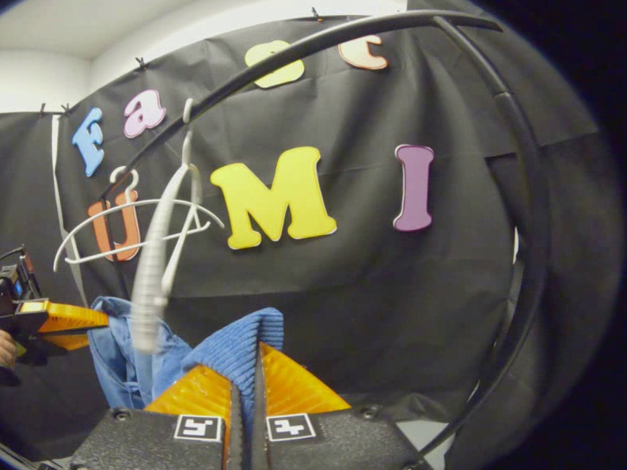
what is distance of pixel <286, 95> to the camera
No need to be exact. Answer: In camera coordinates, pixel <286, 95> has a depth of 72 centimeters.
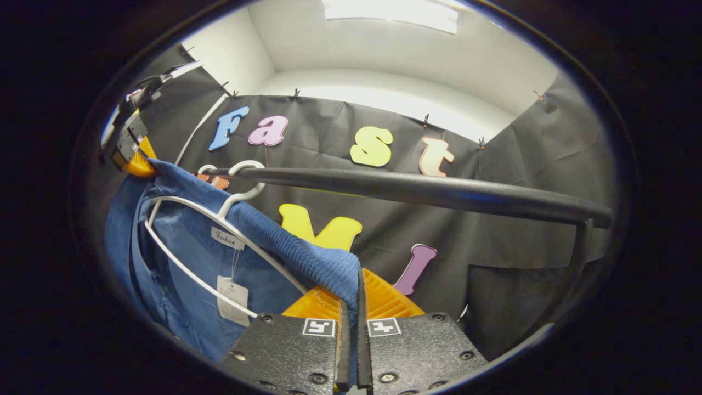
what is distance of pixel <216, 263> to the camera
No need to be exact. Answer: In camera coordinates, pixel <216, 263> has a depth of 15 centimeters.
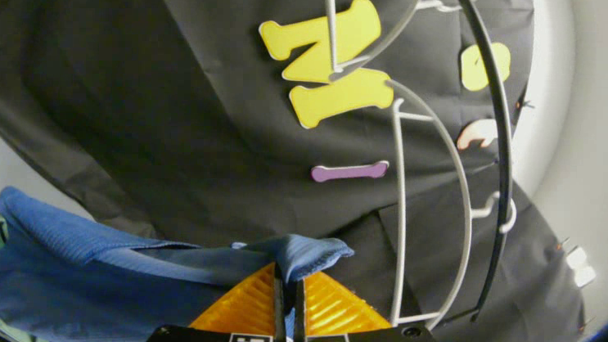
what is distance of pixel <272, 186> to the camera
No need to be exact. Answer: In camera coordinates, pixel <272, 186> has a depth of 82 centimeters.
